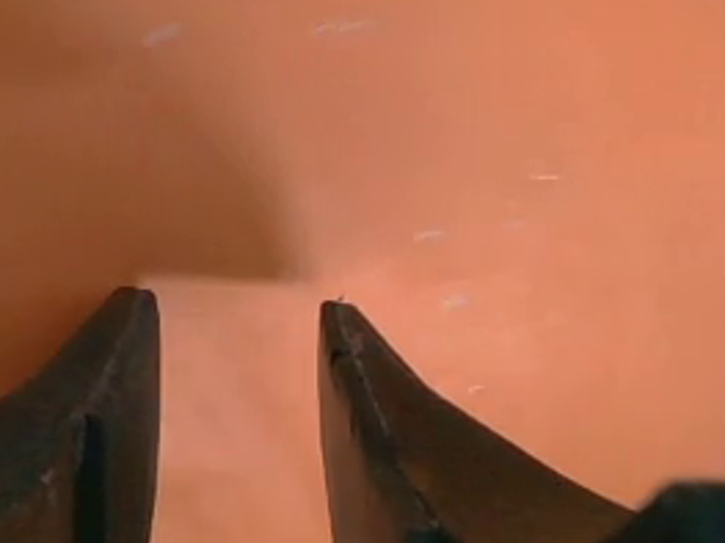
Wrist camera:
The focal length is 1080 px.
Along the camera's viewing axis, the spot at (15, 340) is 15.0 centimeters out.
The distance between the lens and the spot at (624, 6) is 18.1 centimeters.
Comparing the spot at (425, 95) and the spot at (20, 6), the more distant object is the spot at (425, 95).
